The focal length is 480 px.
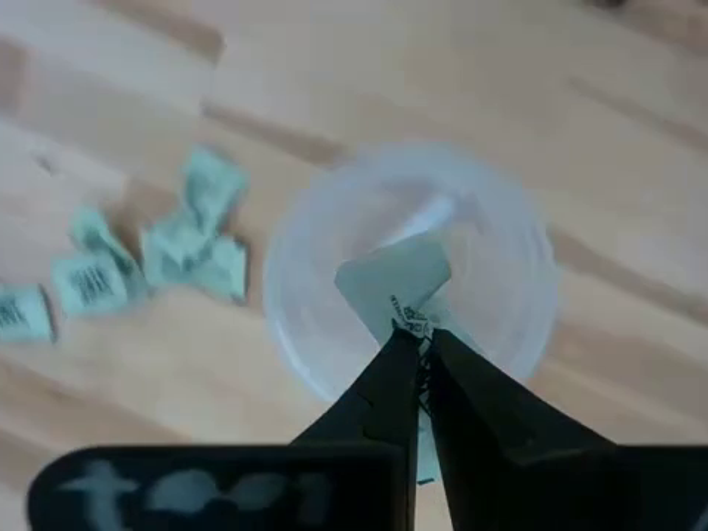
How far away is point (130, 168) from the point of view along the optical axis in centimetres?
27.6

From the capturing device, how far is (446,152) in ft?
0.827

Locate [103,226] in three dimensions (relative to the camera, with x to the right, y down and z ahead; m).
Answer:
(-0.141, -0.022, 0.279)

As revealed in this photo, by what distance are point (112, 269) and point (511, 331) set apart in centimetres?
22.7

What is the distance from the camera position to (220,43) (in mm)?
261

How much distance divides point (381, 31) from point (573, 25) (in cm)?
9.8

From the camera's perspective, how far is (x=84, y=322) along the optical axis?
29.2cm

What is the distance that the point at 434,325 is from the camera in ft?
0.360

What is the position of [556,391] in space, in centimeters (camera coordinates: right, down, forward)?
(11.4, 7.1, 25.9)

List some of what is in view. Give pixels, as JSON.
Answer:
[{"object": "clear cup", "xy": [329, 244]}]

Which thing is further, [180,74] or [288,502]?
[180,74]

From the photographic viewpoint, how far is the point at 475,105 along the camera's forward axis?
24.7 cm

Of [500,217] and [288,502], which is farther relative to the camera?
[500,217]

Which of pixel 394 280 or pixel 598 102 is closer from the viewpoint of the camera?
pixel 394 280

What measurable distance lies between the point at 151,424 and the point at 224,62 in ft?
0.705

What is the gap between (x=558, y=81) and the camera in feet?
0.788

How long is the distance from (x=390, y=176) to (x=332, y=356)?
0.106m

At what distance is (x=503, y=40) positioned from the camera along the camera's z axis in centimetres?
24.2
